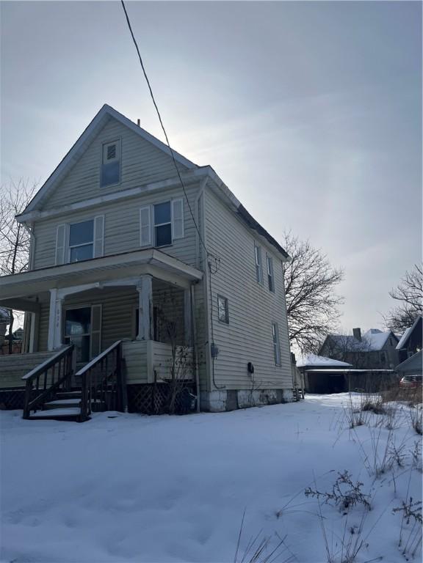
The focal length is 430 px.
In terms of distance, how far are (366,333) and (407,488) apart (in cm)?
6352

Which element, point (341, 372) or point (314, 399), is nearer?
point (314, 399)

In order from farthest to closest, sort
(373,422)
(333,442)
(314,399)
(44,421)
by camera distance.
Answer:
(314,399)
(44,421)
(373,422)
(333,442)

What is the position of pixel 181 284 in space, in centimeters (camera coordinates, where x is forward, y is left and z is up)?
(1125, 77, -7)

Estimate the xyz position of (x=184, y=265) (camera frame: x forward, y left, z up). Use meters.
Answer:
(10.88, 0.67, 0.40)

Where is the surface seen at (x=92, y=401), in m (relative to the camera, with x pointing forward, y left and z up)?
(9.04, 2.48, -2.51)

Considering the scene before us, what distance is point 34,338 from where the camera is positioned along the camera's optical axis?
14.0 metres

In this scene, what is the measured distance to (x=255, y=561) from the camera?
3.18 m

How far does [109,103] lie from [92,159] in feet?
6.28

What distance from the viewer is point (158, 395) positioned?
31.7 ft

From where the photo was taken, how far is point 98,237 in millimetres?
13789

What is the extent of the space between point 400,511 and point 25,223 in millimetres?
14590

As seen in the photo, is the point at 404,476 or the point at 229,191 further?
the point at 229,191

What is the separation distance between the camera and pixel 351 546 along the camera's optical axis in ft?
11.0

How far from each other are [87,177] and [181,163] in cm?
374

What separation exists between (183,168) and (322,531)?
10930 millimetres

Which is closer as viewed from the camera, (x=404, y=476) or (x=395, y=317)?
(x=404, y=476)

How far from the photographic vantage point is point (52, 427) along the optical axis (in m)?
7.49

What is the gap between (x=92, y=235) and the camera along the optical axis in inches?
550

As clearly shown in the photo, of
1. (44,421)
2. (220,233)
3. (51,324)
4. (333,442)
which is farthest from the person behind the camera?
(220,233)

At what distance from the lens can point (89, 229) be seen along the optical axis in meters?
14.2

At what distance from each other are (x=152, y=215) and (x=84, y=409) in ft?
22.3

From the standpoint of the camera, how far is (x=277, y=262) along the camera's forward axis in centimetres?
1953
